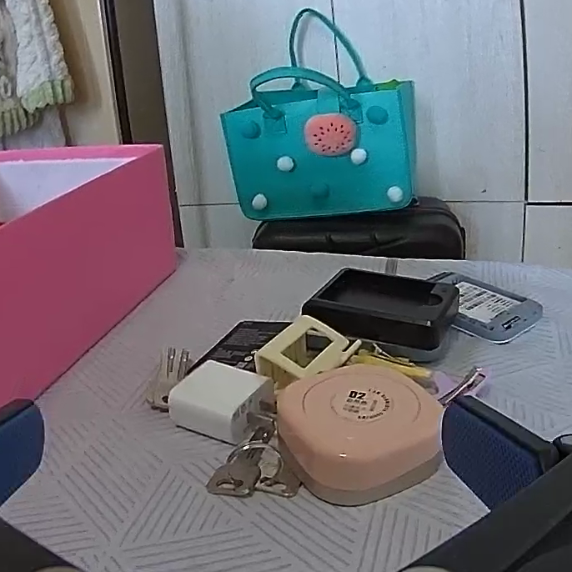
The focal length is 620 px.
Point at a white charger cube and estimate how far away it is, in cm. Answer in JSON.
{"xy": [214, 399], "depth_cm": 31.0}
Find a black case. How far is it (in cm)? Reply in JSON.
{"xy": [427, 230], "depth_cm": 98.2}
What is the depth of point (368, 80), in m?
1.104
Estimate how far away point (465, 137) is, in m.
1.097
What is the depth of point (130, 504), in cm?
27.0
